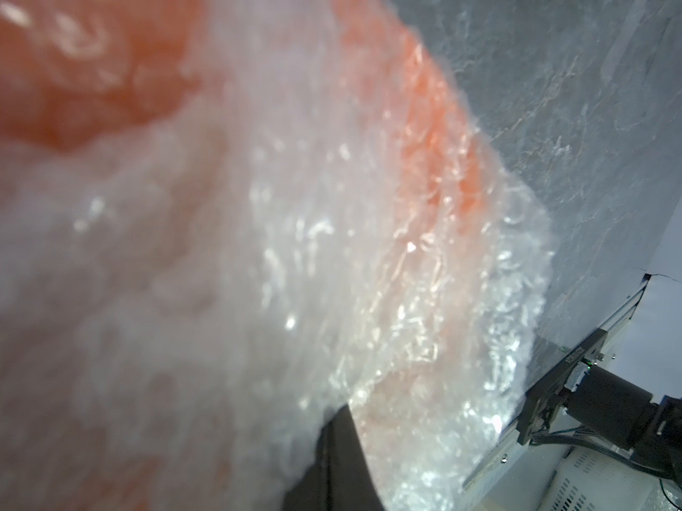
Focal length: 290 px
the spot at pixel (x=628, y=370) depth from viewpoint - 22.2 inches.
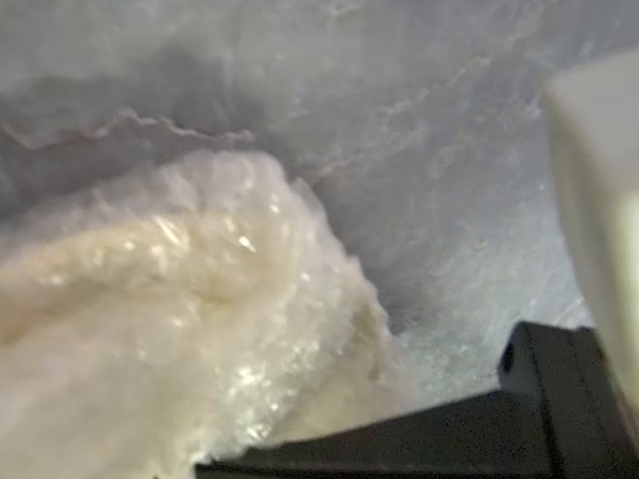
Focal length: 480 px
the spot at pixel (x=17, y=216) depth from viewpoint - 2.9 inches.
